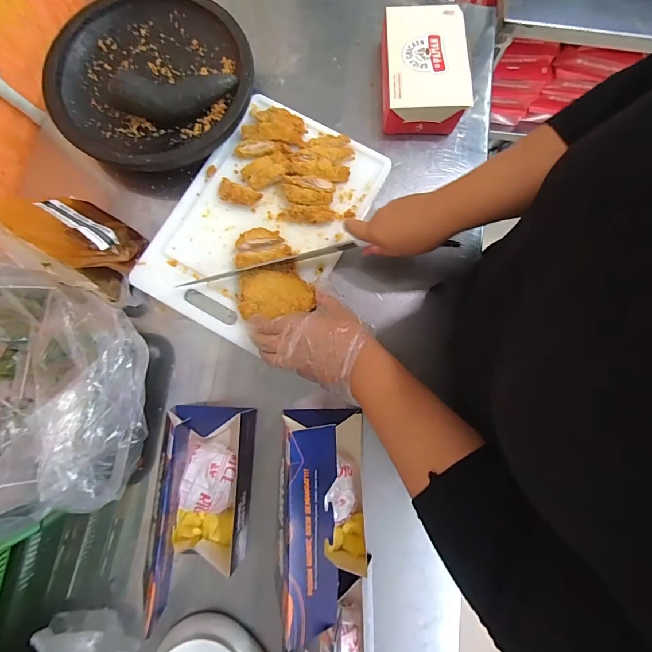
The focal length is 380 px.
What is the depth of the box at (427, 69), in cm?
58.6
